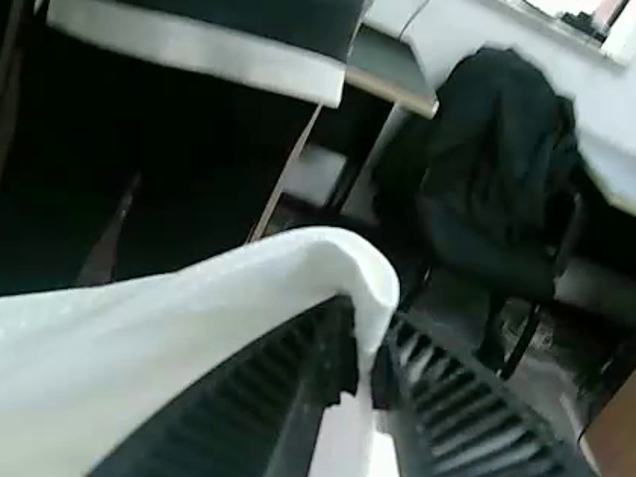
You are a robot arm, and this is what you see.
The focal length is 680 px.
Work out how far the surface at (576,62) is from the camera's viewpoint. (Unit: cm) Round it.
214
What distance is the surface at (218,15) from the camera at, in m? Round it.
0.81
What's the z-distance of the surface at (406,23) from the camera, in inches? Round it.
84
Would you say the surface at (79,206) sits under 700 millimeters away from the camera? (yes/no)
no
